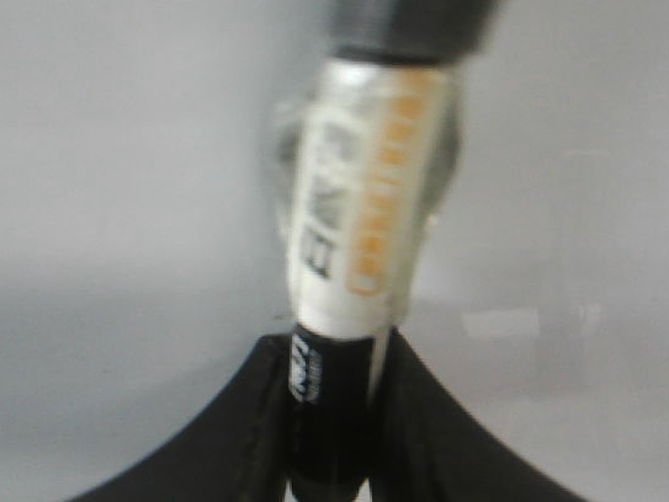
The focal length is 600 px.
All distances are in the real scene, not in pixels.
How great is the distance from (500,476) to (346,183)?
0.040 metres

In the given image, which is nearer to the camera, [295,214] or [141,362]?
[295,214]

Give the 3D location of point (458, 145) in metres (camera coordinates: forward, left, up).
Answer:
(0.103, -0.021, 0.018)

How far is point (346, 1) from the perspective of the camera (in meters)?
0.070

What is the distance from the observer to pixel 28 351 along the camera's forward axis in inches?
4.51

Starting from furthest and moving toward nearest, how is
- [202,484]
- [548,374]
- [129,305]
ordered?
[548,374], [129,305], [202,484]

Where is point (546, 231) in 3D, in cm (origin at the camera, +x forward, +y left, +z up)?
(11.1, -3.9, 0.4)

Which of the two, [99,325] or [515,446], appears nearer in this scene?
[99,325]

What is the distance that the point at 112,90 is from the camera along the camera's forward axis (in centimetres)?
9.0

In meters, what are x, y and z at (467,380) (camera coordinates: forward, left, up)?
(0.130, -0.028, -0.028)

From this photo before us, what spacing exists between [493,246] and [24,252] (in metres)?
0.082

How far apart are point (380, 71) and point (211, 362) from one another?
0.071 metres

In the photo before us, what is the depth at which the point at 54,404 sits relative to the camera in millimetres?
122

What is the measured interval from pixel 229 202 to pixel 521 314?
6.2cm

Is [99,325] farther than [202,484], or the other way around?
[99,325]

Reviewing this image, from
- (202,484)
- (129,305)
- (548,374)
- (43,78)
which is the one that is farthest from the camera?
(548,374)

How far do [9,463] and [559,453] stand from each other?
0.124 metres

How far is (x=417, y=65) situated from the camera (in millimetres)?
72

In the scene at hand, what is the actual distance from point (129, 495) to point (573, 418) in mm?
110

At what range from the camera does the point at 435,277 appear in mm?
116

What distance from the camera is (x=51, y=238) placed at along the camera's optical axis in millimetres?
102

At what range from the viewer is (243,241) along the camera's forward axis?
0.349 ft

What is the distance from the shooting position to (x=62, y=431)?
12.6cm
